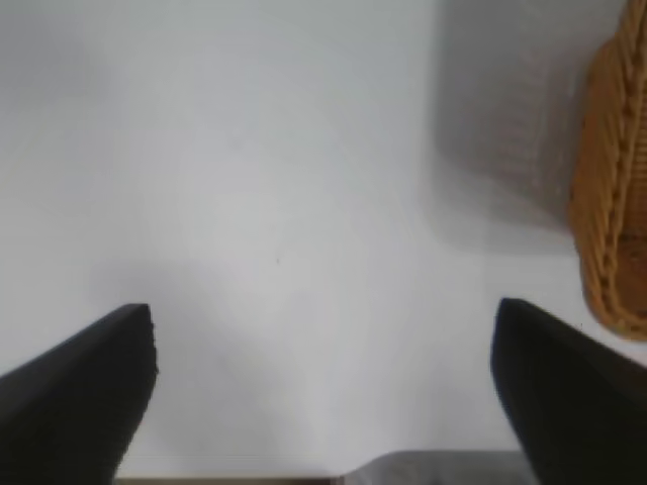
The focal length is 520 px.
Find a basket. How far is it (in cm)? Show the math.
Location: (617, 193)
Opposite edges: (607, 41), (607, 328)
Size in the image = 328 − 41 = 287 px
Real size ≈ 14.2 cm
Distance from the camera = focal length × real size / size in the image = 520 × 14.2 / 287 = 25.7 cm
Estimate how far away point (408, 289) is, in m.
0.35
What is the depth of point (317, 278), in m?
0.34
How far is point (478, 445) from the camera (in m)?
0.38
